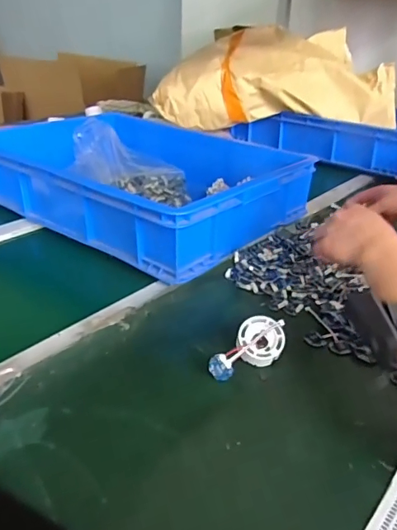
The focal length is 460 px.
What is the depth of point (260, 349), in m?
0.54
